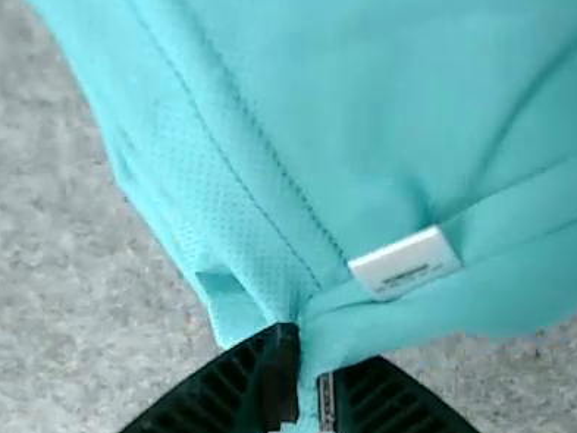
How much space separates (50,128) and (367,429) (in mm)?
77

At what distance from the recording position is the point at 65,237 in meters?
0.135

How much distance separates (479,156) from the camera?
4.69 inches

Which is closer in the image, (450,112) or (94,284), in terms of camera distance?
(450,112)

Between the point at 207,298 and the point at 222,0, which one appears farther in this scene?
the point at 207,298

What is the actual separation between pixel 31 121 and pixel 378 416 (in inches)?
3.12

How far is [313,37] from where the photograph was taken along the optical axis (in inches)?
4.34

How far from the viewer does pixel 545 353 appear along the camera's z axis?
0.150 meters

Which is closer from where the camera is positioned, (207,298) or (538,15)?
(538,15)

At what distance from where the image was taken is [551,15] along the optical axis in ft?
0.354

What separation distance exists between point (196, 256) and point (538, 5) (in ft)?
0.246

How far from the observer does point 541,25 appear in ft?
0.357

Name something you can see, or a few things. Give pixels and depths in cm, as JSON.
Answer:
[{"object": "small white label", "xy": [401, 263], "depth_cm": 12.5}, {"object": "shirt", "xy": [464, 84], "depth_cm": 11.3}]

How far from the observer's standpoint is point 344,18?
10.9 centimetres

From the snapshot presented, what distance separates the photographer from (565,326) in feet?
0.479

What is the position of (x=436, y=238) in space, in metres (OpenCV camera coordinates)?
(0.027, 0.004, 0.122)

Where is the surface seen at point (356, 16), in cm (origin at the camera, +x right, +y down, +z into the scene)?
(1.1, -3.2, 10.8)

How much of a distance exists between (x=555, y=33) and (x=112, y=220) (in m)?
0.088
